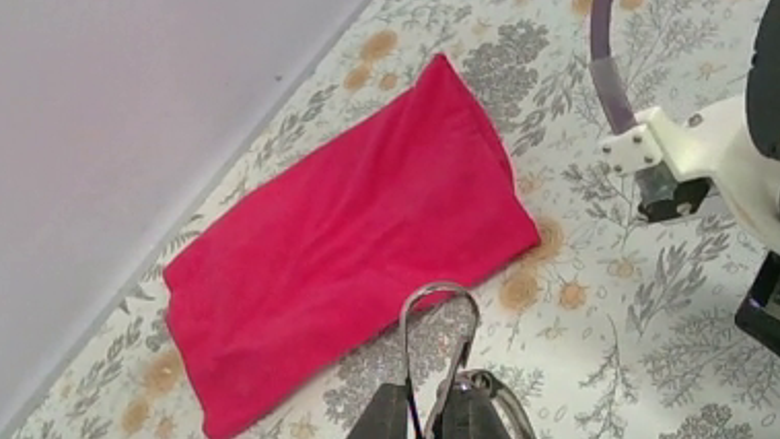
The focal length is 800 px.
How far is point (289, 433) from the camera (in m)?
0.576
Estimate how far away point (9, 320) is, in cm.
69.7
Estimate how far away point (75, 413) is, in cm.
68.1
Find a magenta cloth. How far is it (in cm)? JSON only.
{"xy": [400, 207], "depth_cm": 61.5}
